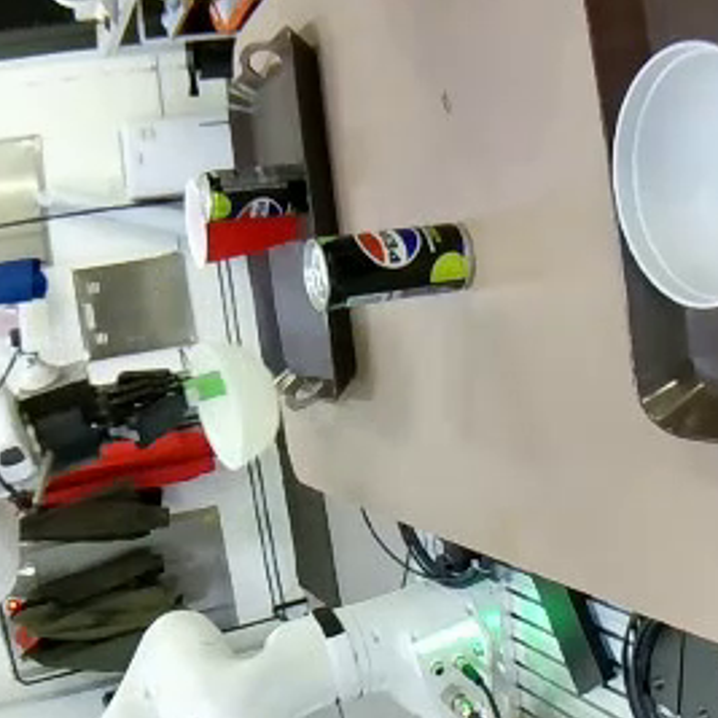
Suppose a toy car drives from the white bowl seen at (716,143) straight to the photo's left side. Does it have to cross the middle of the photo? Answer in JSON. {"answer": "yes"}
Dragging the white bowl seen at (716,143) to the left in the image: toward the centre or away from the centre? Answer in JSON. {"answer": "toward the centre"}
